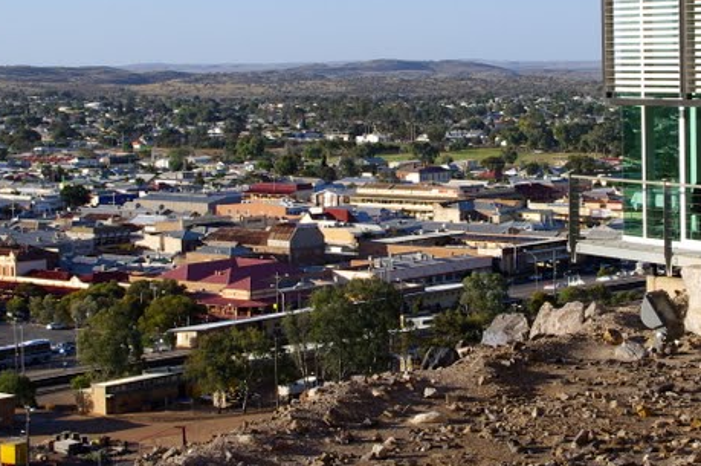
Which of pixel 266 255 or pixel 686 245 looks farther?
pixel 266 255

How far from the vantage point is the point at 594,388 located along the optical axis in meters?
9.70

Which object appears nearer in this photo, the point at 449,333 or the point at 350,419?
the point at 350,419

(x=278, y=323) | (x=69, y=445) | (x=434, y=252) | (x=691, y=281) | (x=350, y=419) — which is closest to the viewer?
(x=350, y=419)

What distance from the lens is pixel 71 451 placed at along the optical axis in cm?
3914

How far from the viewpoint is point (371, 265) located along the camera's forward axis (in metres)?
74.2

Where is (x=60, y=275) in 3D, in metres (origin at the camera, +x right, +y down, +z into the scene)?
(-13.85, 2.01, 78.01)

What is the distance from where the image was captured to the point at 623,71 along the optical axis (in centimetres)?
1325

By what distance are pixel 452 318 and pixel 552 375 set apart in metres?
39.3

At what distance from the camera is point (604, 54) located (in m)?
13.4

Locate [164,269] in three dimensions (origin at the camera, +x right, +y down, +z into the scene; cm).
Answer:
(-880, 171, 7686)

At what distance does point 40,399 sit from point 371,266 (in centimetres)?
2614

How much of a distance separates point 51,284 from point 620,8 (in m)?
65.9

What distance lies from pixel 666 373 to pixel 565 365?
69 centimetres

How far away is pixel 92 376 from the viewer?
51.3m

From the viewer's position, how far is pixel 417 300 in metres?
63.5

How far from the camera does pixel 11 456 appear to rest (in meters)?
38.6

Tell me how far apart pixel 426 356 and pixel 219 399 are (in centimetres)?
3405

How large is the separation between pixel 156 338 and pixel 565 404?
49508mm

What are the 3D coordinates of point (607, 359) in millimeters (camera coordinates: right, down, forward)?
(1697, 840, 10532)

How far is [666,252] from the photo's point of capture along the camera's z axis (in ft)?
43.3

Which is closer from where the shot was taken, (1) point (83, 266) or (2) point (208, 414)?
(2) point (208, 414)

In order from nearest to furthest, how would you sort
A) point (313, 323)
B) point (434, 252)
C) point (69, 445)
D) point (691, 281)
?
point (691, 281)
point (69, 445)
point (313, 323)
point (434, 252)
